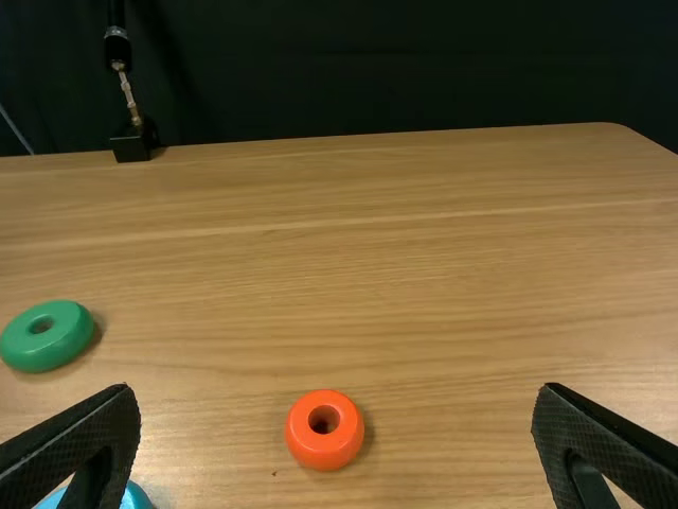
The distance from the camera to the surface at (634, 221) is 15.7 inches.
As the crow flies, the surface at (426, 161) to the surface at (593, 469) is 18.8 inches.
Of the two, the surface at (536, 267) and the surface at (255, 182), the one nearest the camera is the surface at (536, 267).
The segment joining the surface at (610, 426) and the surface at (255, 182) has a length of 18.1 inches.
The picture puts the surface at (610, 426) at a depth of 2.7 inches.
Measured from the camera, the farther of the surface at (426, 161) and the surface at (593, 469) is the surface at (426, 161).
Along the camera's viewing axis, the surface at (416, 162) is 20.4 inches out.
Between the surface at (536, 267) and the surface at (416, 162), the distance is 8.7 inches.
